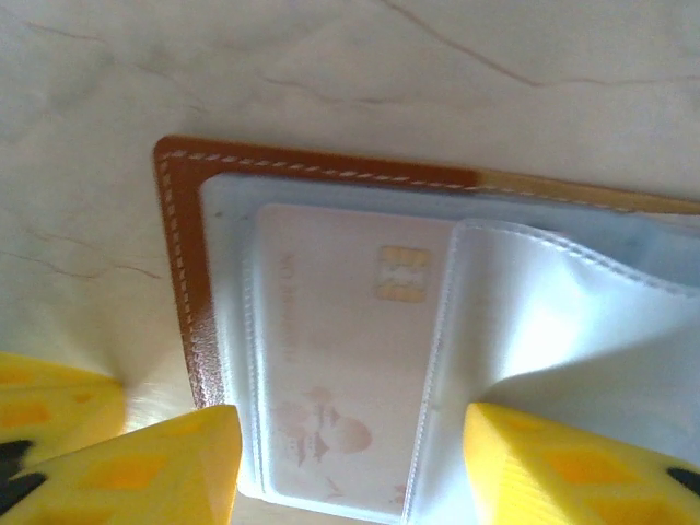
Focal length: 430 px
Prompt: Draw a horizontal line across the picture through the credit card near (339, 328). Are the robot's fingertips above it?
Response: no

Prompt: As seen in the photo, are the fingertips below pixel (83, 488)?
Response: no

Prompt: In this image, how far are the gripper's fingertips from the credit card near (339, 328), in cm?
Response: 2.1

